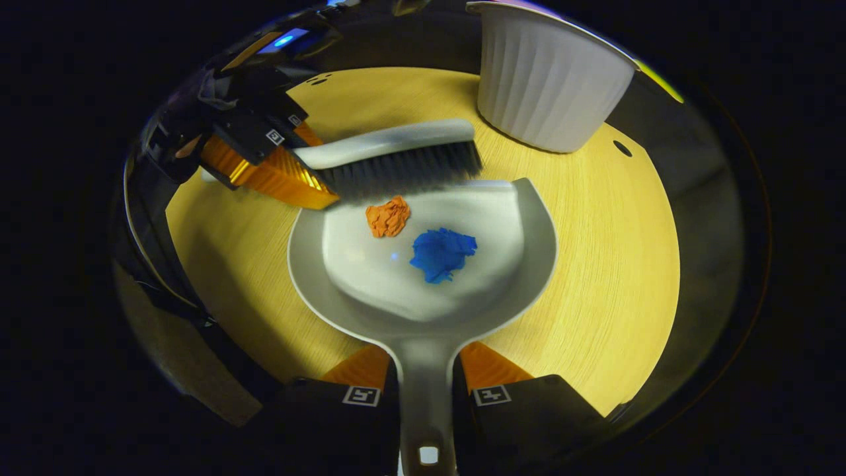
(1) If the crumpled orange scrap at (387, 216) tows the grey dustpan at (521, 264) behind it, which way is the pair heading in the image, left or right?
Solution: left
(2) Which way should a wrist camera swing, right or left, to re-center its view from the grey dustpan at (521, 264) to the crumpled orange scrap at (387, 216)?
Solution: left
